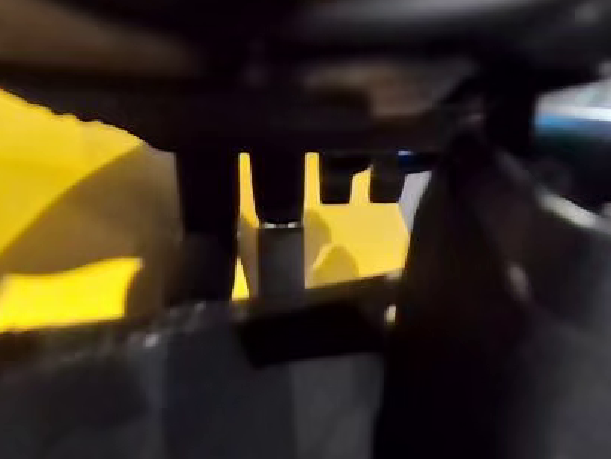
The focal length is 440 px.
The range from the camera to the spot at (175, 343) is 66 mm.
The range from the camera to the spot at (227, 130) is 67 mm.
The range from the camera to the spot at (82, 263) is 103 mm.
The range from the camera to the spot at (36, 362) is 55 mm.
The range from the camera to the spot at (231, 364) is 73 mm.
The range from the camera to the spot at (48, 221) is 100 mm.
